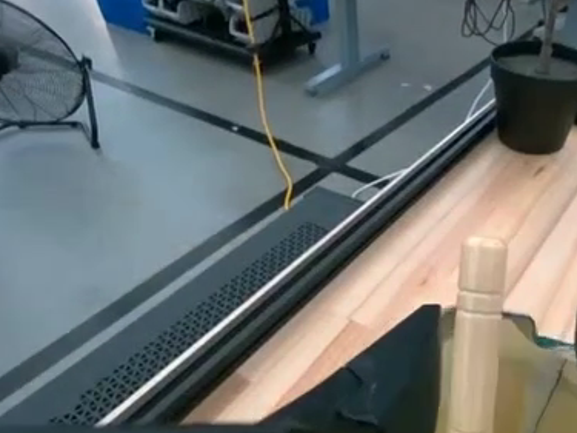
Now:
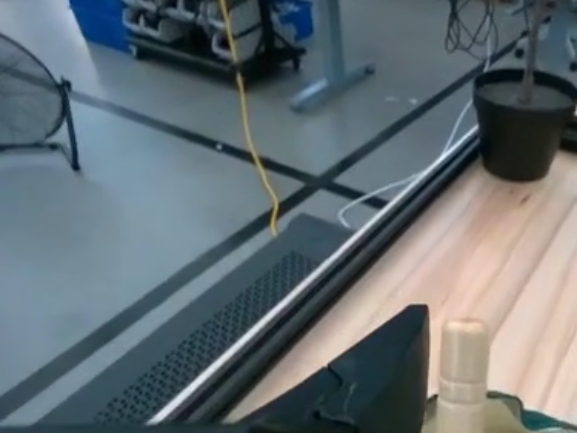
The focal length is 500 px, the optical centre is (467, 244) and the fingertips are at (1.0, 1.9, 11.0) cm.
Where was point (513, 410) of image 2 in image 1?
[526, 333]
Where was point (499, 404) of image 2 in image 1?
[513, 326]
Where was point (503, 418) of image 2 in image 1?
[517, 338]
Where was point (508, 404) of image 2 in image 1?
[522, 327]
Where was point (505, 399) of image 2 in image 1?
[519, 320]
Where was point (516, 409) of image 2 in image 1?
[529, 331]
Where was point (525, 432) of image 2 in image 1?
[537, 353]
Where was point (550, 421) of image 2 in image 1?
[563, 344]
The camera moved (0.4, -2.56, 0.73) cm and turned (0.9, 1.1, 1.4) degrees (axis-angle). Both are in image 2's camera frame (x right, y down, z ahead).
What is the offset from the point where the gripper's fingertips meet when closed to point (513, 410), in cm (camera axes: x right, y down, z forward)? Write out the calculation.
In image 1: (526, 333)
Lens distortion: small
Without the rotation = (526, 333) rotated by (-0.9, -1.1, -1.4) degrees = (519, 340)
Parallax in y = 340 - 410 = -70 px
Pixels from centre = 340 - 244 = 96 px
Depth = (focal length × move down - pixels from centre × move ahead) / parallax = (500 × (-2.56) - 96 × 0.73) / (-70) = (-1280 - 70.08) / (-70) = -1350.08 / (-70) = 19.3 cm
Right of the camera = (x - centre x) × depth / focal length = (513 - 467) × 19.3 / 500 = 1.8 cm
Down from the camera = (y - centre y) × depth / focal length = (410 - 244) × 19.3 / 500 = 6.4 cm
Offset = (right, down, depth) - fingertips = (1.8, 6.4, 19.3) - (1.0, 1.9, 11.0) = (0.8, 4.5, 8.3) cm
Would the fingertips close on that exact spot? no
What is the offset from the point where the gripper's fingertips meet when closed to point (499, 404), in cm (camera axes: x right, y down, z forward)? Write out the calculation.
In image 1: (513, 326)
Lens distortion: small
Without the rotation = (513, 326) rotated by (-0.9, -1.1, -1.4) degrees = (506, 333)
Parallax in y = 333 - 404 = -71 px
Pixels from centre = 333 - 244 = 89 px
Depth = (focal length × move down - pixels from centre × move ahead) / parallax = (500 × (-2.56) - 89 × 0.73) / (-71) = (-1280 - 64.97) / (-71) = -1344.97 / (-71) = 18.9 cm
Right of the camera = (x - centre x) × depth / focal length = (499 - 467) × 18.9 / 500 = 1.2 cm
Down from the camera = (y - centre y) × depth / focal length = (404 - 244) × 18.9 / 500 = 6.0 cm
Offset = (right, down, depth) - fingertips = (1.2, 6.0, 18.9) - (1.0, 1.9, 11.0) = (0.2, 4.1, 7.9) cm
Would the fingertips close on that exact spot? no
